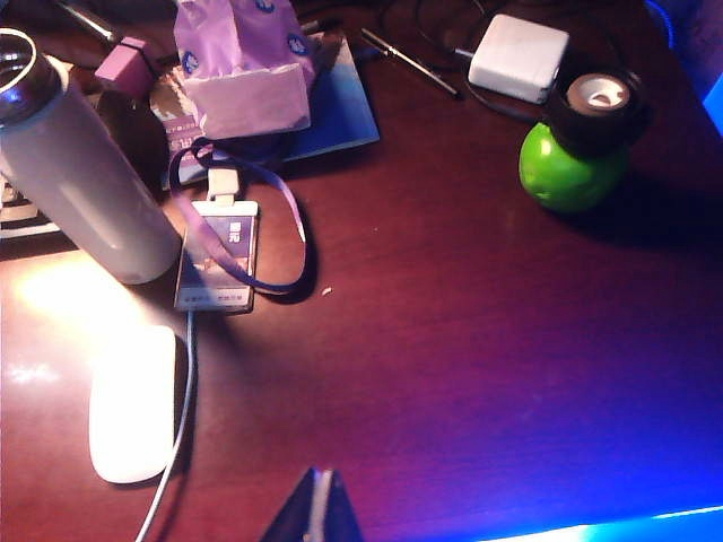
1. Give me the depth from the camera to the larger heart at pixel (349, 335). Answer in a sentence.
I don't see any larger heart in this image.
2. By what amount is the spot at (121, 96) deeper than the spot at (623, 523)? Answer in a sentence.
It's 146 mm deeper.
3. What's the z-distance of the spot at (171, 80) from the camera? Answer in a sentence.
The camera is 522 mm from the spot at (171, 80).
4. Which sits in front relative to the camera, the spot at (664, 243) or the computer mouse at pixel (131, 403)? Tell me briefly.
The computer mouse at pixel (131, 403), it seems.
